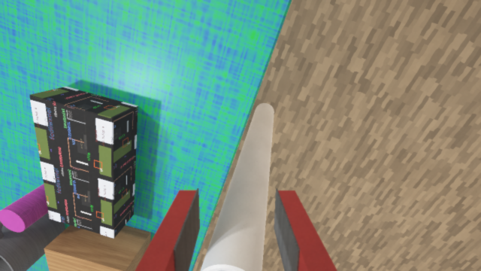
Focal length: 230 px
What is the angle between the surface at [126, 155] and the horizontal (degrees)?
90
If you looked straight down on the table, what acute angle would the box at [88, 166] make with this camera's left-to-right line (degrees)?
77
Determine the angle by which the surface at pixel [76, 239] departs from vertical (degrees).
0
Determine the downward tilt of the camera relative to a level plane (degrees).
66
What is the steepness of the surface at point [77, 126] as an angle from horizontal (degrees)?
0
